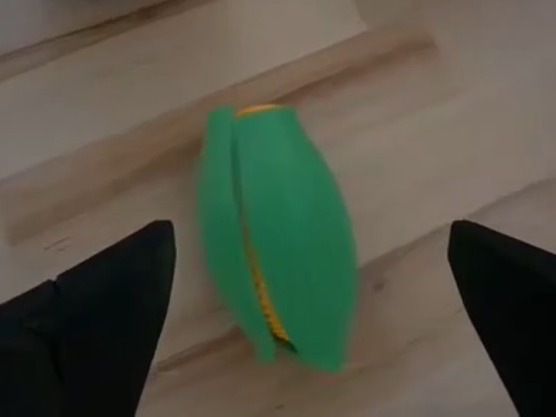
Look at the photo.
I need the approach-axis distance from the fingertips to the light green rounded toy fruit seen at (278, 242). Estimated 2.9 centimetres.
